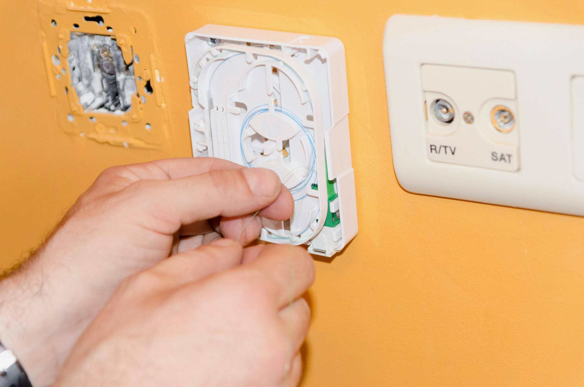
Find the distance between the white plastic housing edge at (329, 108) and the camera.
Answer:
0.441 m
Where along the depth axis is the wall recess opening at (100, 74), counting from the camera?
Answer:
0.524 m
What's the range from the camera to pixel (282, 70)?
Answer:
0.432 m
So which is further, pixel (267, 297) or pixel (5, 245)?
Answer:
pixel (5, 245)
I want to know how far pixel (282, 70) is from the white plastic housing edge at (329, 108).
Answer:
0.030 m
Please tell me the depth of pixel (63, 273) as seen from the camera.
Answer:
0.451 m
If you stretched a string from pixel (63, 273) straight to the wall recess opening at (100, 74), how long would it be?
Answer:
0.132 m
